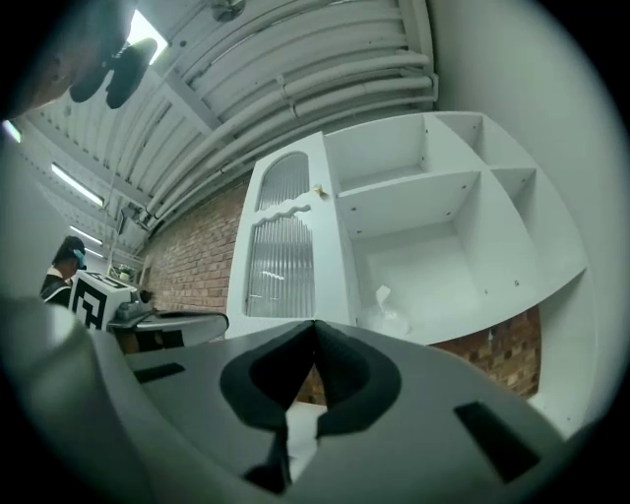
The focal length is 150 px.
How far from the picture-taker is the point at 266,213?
0.39 m

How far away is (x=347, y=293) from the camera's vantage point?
24.1cm

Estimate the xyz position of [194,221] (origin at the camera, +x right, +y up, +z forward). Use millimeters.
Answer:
(-1226, 288, 1272)

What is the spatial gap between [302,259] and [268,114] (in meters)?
1.46

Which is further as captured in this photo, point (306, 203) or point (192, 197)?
point (192, 197)

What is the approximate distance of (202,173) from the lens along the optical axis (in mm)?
1086

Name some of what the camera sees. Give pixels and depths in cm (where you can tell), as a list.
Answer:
- crumpled white scrap (384, 315)
- brick wall (188, 256): 107.2 cm
- white cabinet (463, 175)

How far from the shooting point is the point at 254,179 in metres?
0.49

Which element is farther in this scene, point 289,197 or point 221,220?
point 221,220

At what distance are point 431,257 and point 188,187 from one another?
195.0cm

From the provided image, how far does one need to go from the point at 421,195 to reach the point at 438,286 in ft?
0.90

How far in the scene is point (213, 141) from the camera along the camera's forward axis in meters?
0.86

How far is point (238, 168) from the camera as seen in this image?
120.2 cm

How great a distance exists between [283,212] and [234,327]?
30.3cm

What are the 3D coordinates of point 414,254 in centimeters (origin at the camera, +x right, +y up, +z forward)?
(32.4, -1.4, 43.0)

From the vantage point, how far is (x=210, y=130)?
893mm

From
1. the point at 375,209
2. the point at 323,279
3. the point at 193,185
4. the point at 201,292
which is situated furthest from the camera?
the point at 193,185

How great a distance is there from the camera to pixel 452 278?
0.36 meters
